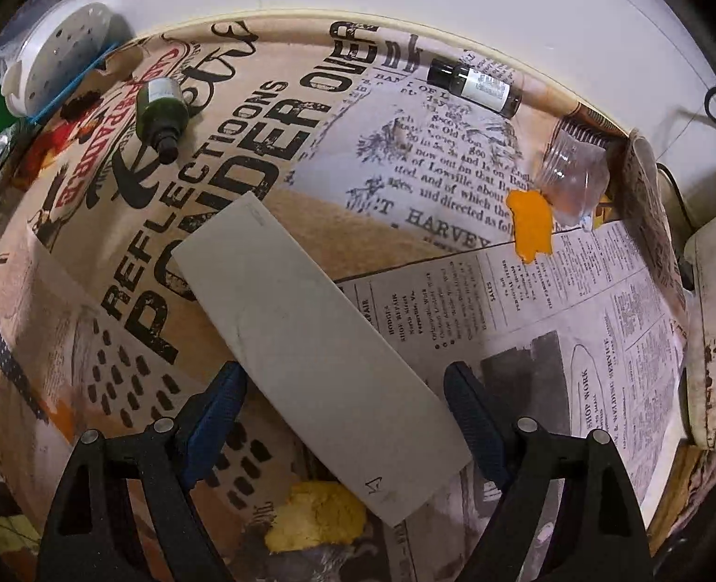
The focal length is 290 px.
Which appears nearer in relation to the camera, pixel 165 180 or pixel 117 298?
pixel 117 298

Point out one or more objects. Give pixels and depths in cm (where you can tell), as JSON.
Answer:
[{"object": "green bottle", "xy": [161, 111], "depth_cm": 11.7}, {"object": "long white box", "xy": [315, 356], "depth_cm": 9.8}, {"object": "newspaper-covered table", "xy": [585, 333], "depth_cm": 12.0}, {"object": "yellow crumpled wad", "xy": [320, 514]}, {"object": "dark vial", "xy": [473, 86]}, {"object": "tipped clear cup", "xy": [573, 174]}]

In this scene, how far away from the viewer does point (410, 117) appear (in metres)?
0.159

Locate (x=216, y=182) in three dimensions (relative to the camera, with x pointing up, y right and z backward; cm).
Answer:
(6.1, -7.8, -13.8)

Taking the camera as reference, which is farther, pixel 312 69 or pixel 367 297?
pixel 312 69

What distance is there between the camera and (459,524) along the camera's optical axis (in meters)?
0.091

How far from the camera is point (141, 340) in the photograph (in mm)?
109

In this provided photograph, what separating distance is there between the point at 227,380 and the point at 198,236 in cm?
6.2

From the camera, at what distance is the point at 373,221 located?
133mm

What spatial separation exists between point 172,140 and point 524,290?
0.215 meters

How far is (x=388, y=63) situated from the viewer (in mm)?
181

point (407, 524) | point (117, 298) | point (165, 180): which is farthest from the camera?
point (165, 180)

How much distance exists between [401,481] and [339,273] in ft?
0.291

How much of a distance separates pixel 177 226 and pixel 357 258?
3.85 inches

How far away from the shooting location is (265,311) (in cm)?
10.1

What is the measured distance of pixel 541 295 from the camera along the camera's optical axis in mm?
125

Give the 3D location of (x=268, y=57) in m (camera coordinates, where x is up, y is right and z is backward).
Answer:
(0.210, -0.077, -0.184)

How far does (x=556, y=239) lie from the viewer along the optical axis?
136 millimetres
